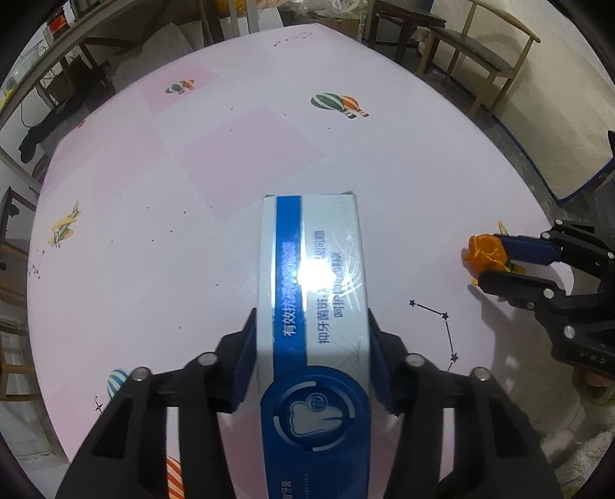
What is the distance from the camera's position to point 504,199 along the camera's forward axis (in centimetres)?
16.9

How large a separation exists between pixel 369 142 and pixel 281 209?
12.3 cm

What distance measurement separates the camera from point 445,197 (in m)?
0.17

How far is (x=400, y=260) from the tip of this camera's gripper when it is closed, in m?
0.07

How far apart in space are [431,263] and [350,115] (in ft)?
0.52

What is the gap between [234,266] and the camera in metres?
0.15

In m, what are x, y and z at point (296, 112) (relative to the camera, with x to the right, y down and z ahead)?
(-0.010, -0.143, 0.202)

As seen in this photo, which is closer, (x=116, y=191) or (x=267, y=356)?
(x=267, y=356)

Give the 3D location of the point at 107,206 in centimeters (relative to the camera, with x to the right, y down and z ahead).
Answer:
(-20.7, -5.3, 17.5)

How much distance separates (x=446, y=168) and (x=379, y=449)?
23.2cm

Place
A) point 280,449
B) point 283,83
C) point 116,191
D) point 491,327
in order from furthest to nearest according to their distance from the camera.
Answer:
1. point 283,83
2. point 116,191
3. point 491,327
4. point 280,449

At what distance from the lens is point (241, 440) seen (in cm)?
11.3

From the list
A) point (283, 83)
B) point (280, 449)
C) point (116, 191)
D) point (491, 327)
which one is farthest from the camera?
point (283, 83)

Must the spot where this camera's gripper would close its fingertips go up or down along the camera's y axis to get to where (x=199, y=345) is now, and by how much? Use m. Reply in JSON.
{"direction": "down", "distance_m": 0.023}

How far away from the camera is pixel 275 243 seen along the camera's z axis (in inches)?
4.44

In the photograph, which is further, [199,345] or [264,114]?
[264,114]

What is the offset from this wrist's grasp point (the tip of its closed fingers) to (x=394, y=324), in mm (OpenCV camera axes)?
(56, 8, 9)

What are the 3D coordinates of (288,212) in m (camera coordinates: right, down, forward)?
(-0.009, -0.023, 0.119)

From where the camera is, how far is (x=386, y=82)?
8.77 inches

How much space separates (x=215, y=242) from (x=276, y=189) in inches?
2.34

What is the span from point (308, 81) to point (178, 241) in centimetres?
22.6

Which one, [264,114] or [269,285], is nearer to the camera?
[269,285]

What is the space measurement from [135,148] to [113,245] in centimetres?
12.6

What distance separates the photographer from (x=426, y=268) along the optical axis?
150 mm

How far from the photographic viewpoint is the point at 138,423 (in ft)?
0.14

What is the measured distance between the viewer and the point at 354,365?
0.296ft

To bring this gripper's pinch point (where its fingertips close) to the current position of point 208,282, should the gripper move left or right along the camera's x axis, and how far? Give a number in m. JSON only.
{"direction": "left", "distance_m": 0.066}
